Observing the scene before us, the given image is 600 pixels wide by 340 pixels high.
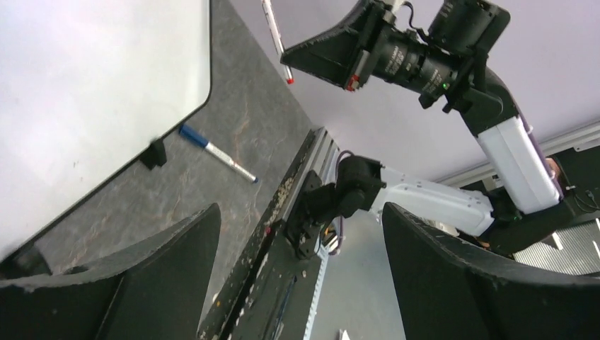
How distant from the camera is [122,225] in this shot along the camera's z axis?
290 mm

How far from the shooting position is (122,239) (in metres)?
0.28

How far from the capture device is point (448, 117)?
732 mm

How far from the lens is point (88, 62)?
21.8 cm

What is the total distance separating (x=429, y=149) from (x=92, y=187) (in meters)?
0.73

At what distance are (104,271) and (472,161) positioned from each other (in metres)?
0.86

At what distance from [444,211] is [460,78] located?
0.22 metres

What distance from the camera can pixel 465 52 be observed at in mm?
338

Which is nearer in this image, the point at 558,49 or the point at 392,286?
the point at 558,49

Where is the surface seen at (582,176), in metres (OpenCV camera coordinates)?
(0.720, 0.012, 0.787)

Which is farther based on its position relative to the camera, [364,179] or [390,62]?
[364,179]

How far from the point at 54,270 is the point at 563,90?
884 millimetres

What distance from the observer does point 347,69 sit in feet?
1.18

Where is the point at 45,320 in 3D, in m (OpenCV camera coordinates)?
(-0.045, 0.026, 0.053)

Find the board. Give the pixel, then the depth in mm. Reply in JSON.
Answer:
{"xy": [85, 85], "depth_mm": 220}

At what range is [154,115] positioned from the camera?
1.024 ft

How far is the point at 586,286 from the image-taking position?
1.61 inches

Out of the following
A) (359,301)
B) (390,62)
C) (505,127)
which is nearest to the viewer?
(390,62)
